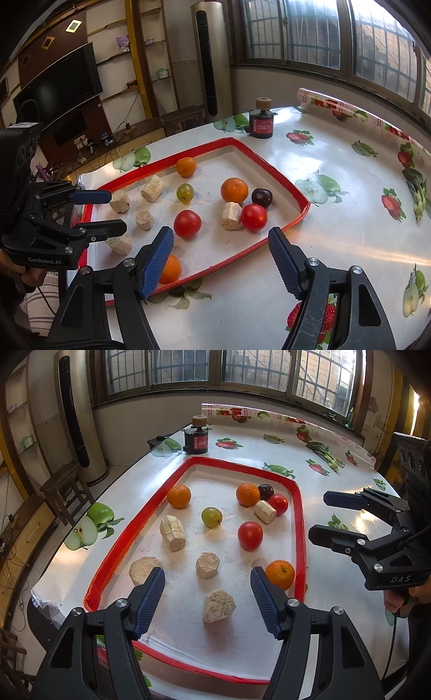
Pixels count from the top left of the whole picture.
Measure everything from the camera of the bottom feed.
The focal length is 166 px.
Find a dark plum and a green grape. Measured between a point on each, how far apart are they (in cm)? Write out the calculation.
Dark plum: pixel (265, 491), depth ≈ 25.1 cm
Green grape: pixel (212, 517), depth ≈ 21.2 cm
Gap across the image ≈ 9.8 cm
Depth gap = 25.1 - 21.2 = 3.9 cm
Total distance = √(gap across the image² + depth gap²) = √(9.8² + 3.9²) = 10.5 cm
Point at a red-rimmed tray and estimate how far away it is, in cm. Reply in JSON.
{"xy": [127, 536], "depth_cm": 18.2}
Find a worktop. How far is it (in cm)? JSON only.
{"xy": [337, 592], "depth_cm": 15.9}
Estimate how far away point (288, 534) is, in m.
0.22
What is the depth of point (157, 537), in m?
0.21
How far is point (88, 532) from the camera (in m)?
0.20
